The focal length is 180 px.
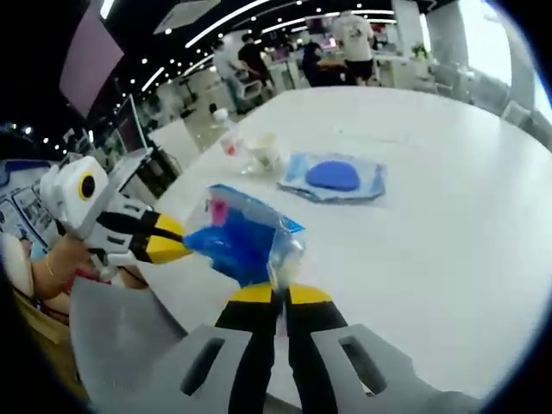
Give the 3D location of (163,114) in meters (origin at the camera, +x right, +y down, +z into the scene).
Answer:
(-3.085, -2.373, 3.714)

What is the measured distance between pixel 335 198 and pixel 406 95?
2.487 ft

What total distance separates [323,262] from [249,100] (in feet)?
10.630

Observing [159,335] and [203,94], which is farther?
[203,94]

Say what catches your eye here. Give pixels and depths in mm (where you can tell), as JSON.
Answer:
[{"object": "pale cup", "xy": [266, 151], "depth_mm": 378}, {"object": "small clear bottle", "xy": [226, 131]}]

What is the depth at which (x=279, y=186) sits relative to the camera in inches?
15.46

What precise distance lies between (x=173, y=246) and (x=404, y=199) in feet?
1.155

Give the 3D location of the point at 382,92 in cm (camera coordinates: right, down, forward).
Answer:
(49.1, -53.0, 65.4)

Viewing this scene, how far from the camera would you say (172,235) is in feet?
0.532

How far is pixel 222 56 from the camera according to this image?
2.455 m

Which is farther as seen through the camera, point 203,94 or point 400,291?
point 203,94

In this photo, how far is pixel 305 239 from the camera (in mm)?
288

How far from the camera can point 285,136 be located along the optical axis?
549 mm

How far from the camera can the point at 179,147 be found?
71.46 inches

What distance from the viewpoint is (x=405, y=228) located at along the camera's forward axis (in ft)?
0.786

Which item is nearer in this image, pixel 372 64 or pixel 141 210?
pixel 141 210

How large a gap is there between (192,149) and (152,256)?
7.032 ft

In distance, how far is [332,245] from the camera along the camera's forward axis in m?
0.266
